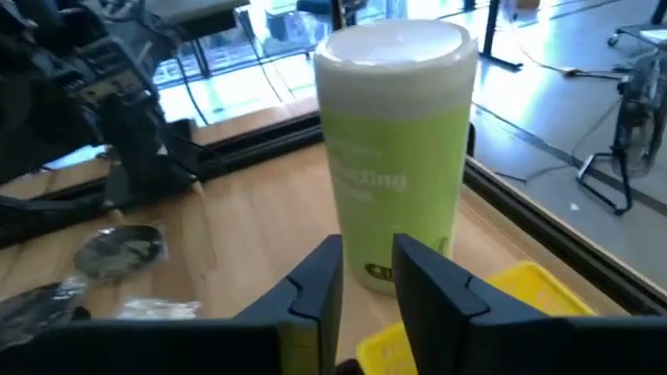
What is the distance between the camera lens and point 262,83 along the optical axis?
2.92 m

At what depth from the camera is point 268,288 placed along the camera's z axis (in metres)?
0.34

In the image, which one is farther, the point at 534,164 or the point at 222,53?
the point at 222,53

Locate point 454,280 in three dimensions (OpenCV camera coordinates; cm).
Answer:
(2.5, 2.0, 7.3)

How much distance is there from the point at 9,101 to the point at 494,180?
0.45 m

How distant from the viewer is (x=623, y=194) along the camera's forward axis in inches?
60.52

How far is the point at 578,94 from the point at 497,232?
2570mm

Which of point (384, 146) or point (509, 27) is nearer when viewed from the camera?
point (384, 146)

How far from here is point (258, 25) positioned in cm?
317.6

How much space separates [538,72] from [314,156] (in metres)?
2.84

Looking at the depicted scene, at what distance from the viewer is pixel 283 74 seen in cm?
303.9

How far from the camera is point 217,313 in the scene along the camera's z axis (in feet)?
1.05

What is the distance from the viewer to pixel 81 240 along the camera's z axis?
0.42 m

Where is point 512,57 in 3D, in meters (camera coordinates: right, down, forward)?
(1.484, -1.129, 2.912)

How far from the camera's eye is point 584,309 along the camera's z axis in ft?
0.74

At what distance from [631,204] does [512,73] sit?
1.64m

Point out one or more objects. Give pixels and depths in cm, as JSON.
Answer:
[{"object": "tall pale-green canister", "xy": [396, 147], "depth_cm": 20.4}]
